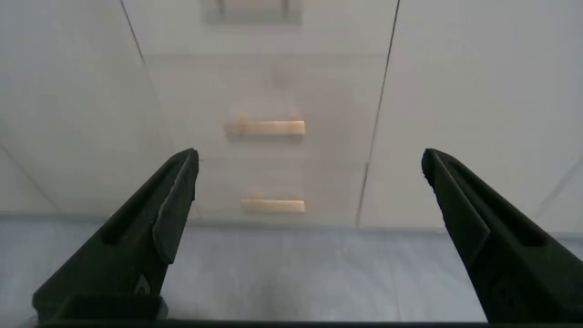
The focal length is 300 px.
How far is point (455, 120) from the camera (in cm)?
49.0
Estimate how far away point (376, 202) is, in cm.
63.5
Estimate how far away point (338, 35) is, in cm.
41.3
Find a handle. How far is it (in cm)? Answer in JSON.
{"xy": [253, 205], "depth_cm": 65.5}
